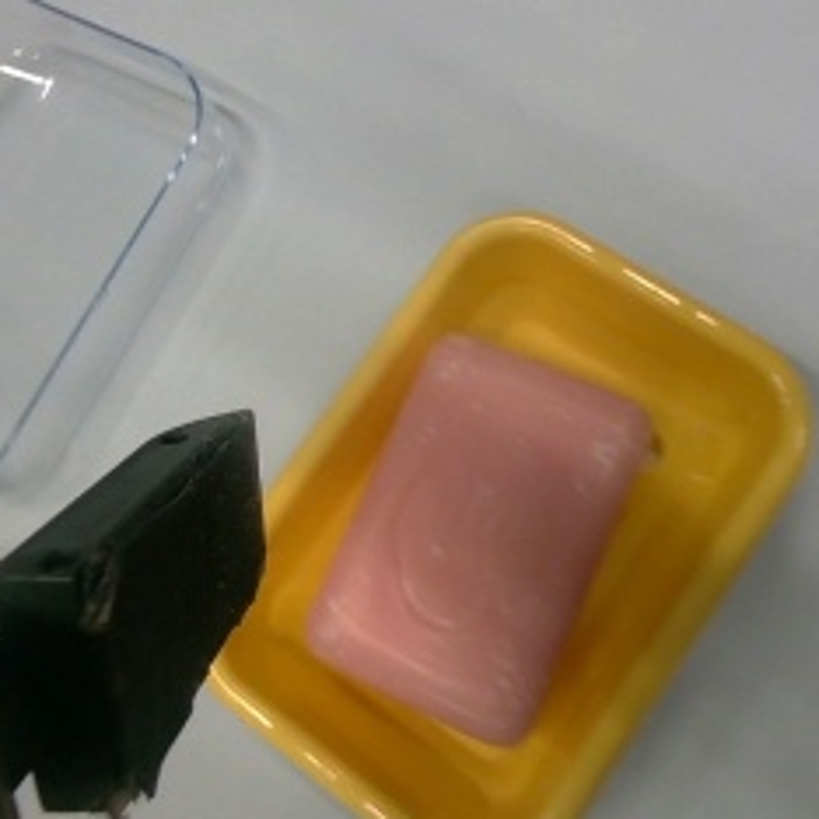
how big is the soap lengthwise
7.5 centimeters.
From this photo, how wide is the soap?
4.9 centimeters.
Nearer to camera: the dish seen at (530, 288), or the soap?
The soap.
